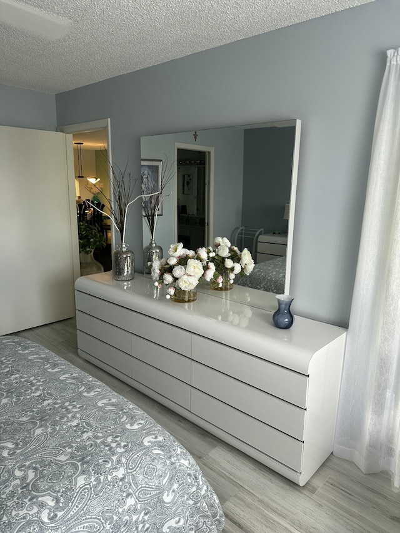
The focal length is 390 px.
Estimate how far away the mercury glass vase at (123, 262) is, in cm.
312.5
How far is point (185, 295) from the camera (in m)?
2.574
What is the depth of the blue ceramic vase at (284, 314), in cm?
210.4
